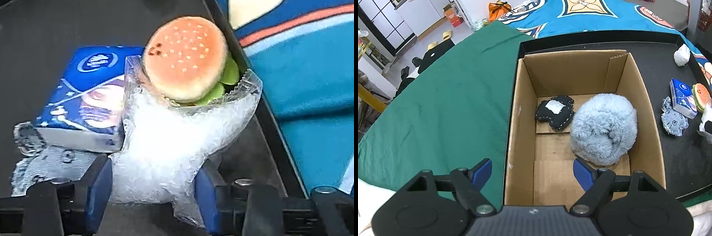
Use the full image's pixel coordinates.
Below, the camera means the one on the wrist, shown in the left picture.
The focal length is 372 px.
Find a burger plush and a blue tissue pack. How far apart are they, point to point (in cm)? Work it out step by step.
Burger plush: pixel (186, 59), depth ≈ 20.4 cm
Blue tissue pack: pixel (89, 104), depth ≈ 20.6 cm
Gap in the image plane ≈ 5.9 cm
Depth gap = 20.6 - 20.4 = 0.2 cm
Total distance = √(gap in the image plane² + depth gap²) = √(5.9² + 0.2²) = 5.9 cm
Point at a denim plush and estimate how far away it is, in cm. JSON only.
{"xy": [44, 161], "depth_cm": 20.7}
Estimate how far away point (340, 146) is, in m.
0.181
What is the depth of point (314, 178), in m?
0.176
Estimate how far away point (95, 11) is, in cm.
29.8
